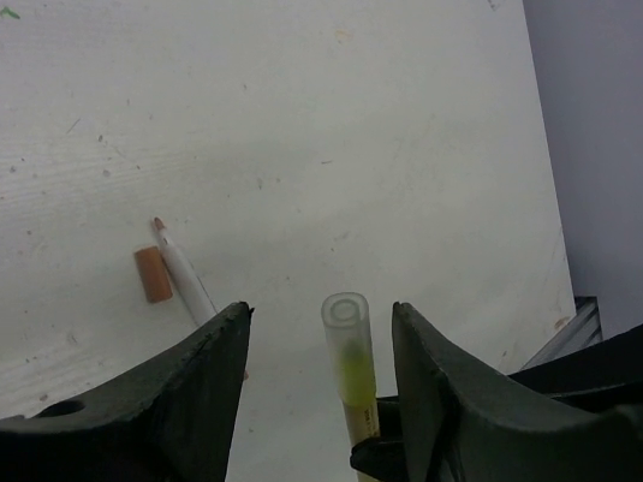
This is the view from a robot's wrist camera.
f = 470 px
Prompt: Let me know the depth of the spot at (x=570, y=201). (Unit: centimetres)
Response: 66.1 centimetres.

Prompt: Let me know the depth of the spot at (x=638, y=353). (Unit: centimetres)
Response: 15.1 centimetres.

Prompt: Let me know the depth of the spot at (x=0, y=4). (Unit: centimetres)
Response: 23.3 centimetres.

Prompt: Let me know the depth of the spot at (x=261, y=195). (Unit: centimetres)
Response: 32.0 centimetres.

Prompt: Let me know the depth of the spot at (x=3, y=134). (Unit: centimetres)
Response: 23.1 centimetres.

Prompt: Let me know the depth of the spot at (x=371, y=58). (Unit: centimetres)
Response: 39.7 centimetres.

